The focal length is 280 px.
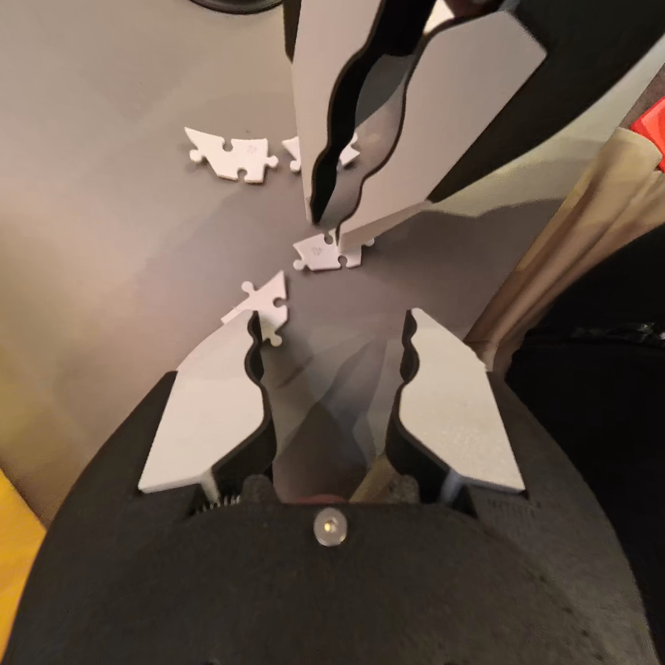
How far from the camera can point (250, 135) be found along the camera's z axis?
0.152m

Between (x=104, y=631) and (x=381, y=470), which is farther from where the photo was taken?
(x=381, y=470)

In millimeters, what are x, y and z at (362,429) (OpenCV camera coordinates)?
(16, 52, 151)

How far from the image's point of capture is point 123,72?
14.4cm

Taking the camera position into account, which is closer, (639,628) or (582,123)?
(639,628)

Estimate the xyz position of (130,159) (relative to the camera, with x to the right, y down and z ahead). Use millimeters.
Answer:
(-103, -88, 142)

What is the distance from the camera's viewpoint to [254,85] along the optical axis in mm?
153

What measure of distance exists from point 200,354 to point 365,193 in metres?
0.084

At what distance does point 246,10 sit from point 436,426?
0.229 m

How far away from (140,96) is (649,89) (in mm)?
1848

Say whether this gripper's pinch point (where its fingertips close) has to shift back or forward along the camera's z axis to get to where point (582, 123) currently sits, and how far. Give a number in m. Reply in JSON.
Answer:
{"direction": "forward", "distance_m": 0.041}

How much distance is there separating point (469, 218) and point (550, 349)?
3.58 inches

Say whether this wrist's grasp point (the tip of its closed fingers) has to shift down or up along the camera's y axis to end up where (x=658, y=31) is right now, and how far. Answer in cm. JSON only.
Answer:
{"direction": "up", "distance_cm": 4.3}

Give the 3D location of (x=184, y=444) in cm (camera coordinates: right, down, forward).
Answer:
(-3.5, 2.7, 6.7)

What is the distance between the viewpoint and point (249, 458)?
0.225 feet

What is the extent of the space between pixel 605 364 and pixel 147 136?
0.830 ft

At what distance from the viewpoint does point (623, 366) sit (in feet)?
0.409

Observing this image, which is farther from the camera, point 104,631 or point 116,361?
point 116,361

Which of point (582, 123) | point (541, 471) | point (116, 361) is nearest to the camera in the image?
point (541, 471)

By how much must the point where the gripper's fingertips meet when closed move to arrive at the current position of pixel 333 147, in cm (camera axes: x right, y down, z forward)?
(0.0, -6.0, -3.7)

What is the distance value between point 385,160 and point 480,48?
0.037m

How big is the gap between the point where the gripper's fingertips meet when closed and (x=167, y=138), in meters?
0.125

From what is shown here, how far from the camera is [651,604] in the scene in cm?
9.6

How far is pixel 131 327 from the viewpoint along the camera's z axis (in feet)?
0.451

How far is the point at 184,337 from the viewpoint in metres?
0.141

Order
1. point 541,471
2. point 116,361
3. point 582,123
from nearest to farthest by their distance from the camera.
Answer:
point 541,471 < point 116,361 < point 582,123

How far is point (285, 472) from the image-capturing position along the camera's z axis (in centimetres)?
14.4
